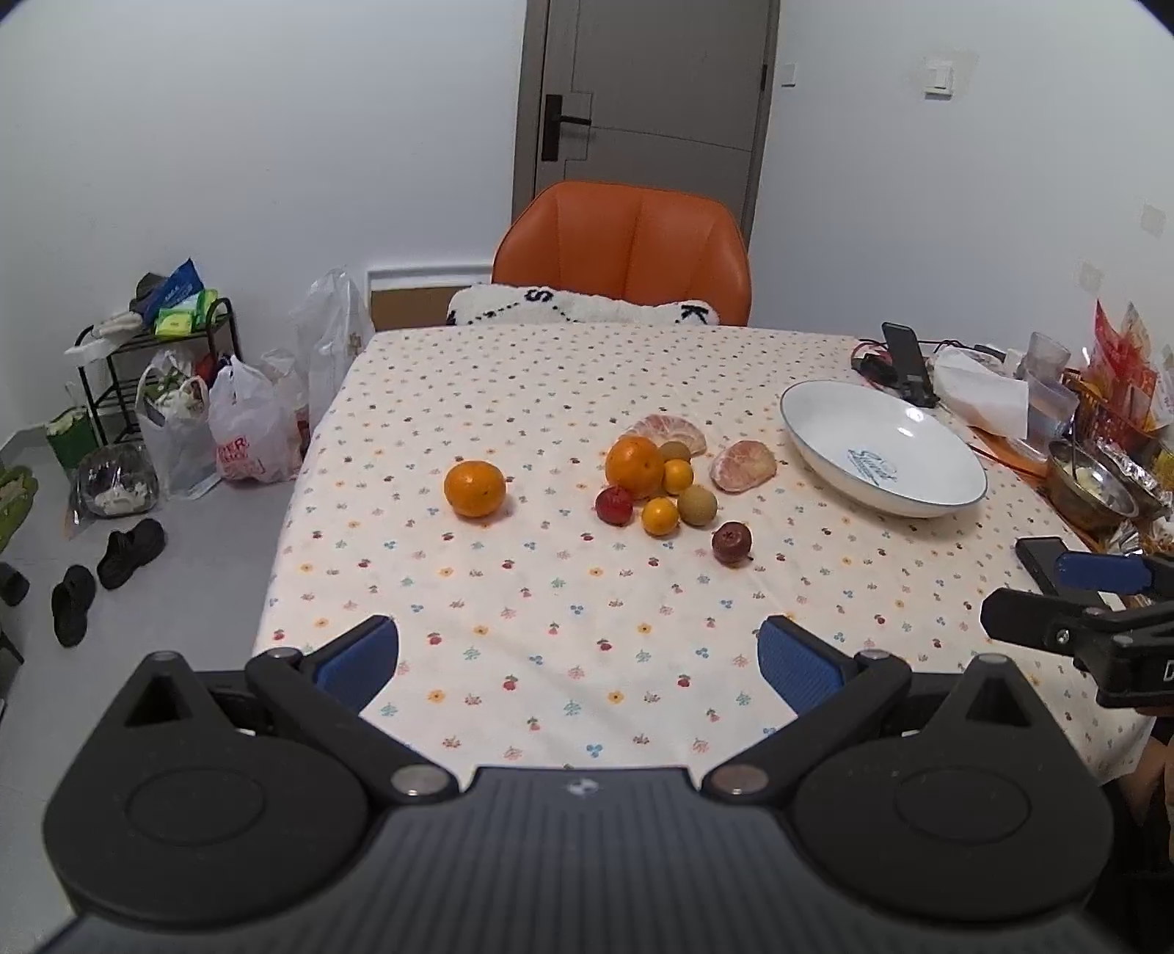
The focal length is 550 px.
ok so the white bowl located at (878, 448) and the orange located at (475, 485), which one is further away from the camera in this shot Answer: The white bowl.
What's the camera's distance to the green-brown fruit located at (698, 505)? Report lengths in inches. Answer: 14.1 inches.
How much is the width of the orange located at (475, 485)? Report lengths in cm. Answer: 4.0 centimeters.
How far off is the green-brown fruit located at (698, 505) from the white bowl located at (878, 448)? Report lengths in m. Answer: 0.240 meters.
